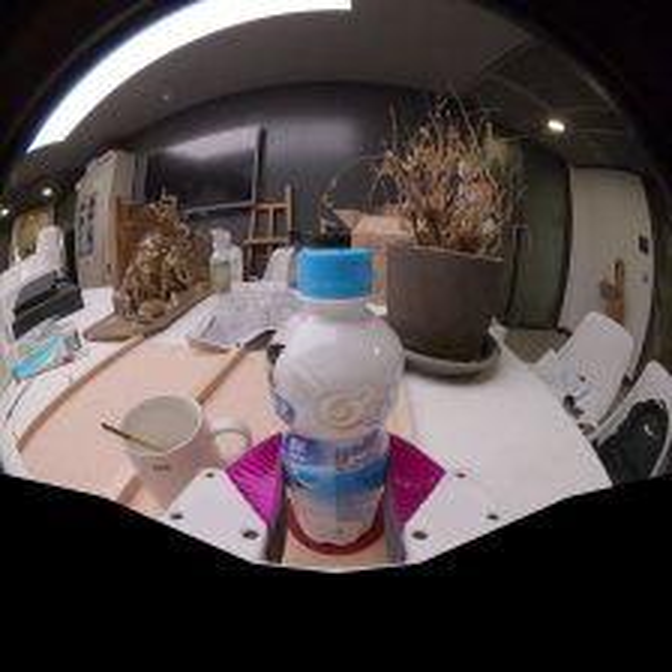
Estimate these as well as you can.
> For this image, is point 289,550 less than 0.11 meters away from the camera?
no
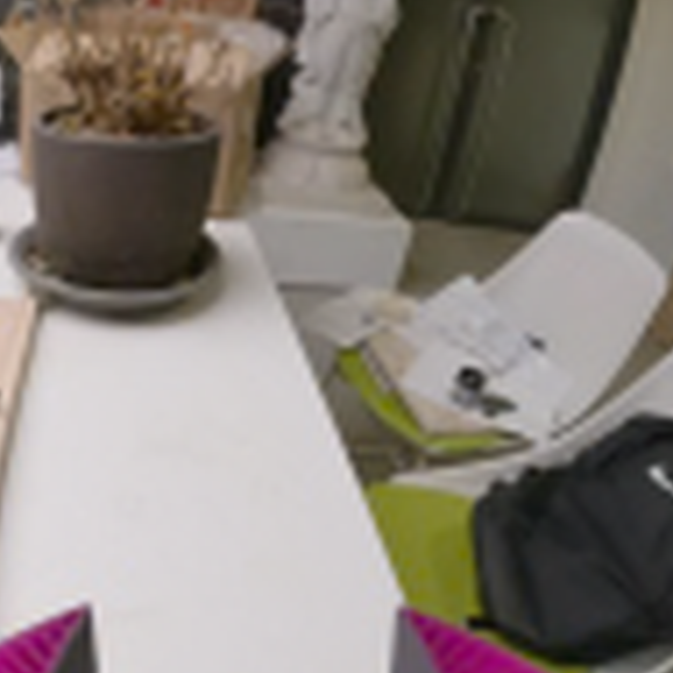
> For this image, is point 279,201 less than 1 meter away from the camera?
no
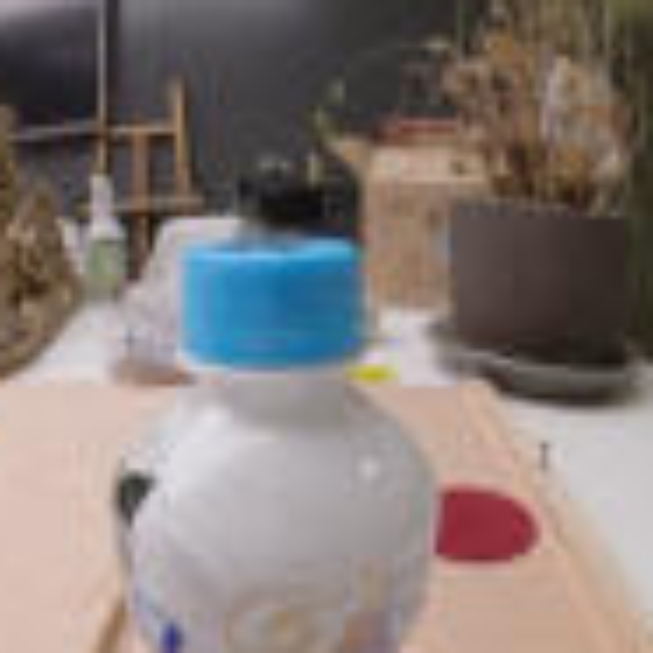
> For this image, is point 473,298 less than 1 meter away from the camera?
yes
